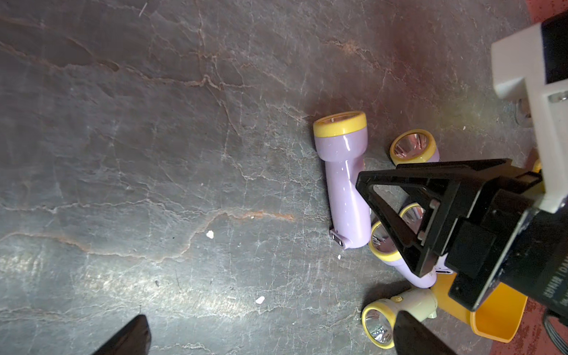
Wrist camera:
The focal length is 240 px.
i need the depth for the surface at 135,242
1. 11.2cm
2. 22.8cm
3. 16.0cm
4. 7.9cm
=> 3. 16.0cm
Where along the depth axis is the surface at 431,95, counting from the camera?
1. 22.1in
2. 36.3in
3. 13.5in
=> 3. 13.5in
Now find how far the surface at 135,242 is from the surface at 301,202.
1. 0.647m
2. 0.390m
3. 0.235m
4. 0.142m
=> 4. 0.142m
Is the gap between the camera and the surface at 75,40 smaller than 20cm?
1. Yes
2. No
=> 1. Yes
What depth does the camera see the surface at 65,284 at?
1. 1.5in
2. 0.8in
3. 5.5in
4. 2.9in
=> 3. 5.5in
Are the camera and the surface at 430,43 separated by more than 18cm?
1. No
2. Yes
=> 2. Yes
